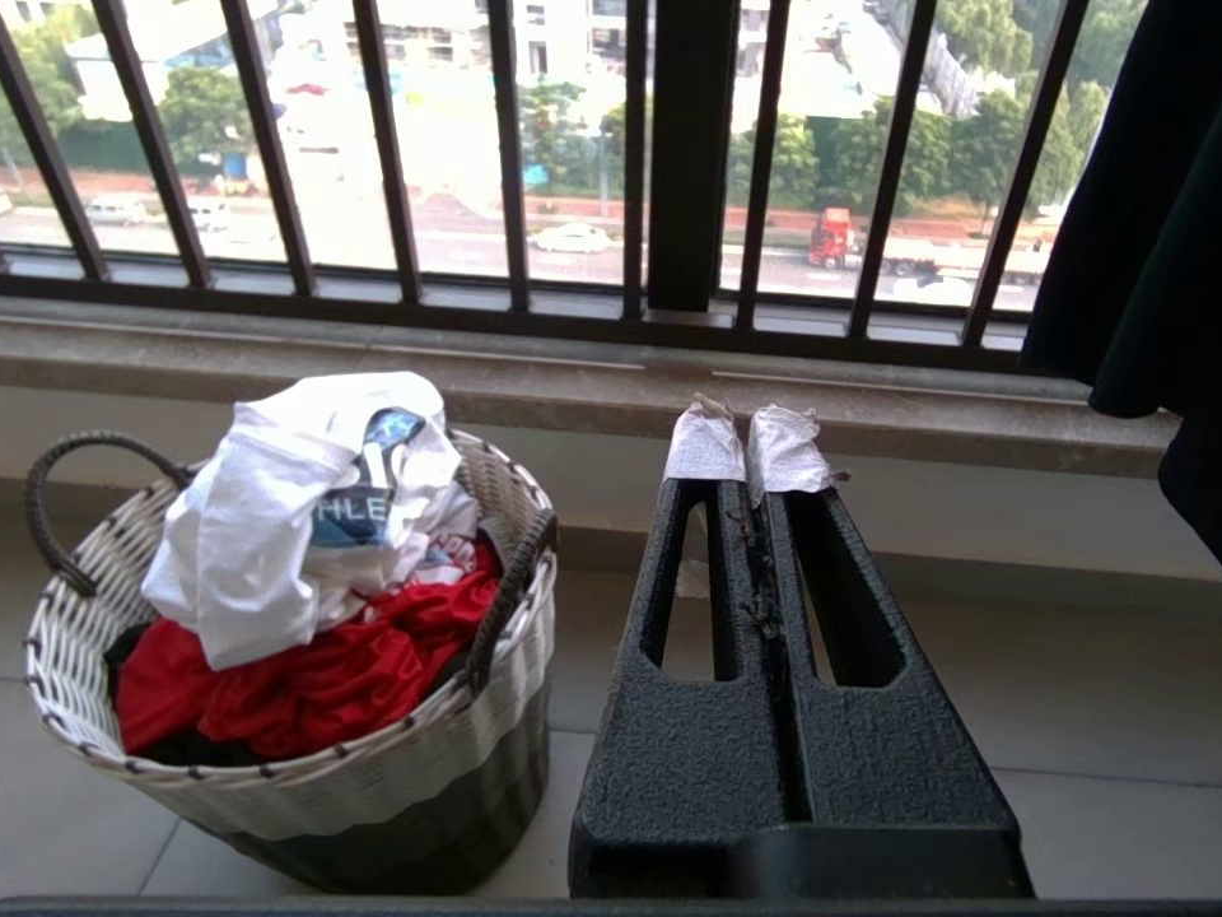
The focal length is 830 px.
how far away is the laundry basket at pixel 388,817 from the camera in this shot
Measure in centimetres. Around 58.8 centimetres.
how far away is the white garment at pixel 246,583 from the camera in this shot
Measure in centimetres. Around 49.0 centimetres.
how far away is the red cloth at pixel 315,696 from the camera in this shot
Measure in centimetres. Around 52.4 centimetres.
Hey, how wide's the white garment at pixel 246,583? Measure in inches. Close to 5.5 inches.
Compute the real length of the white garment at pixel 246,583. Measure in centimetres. Around 24.2 centimetres long.
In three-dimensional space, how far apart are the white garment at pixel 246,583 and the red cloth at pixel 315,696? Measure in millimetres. About 87 millimetres apart.
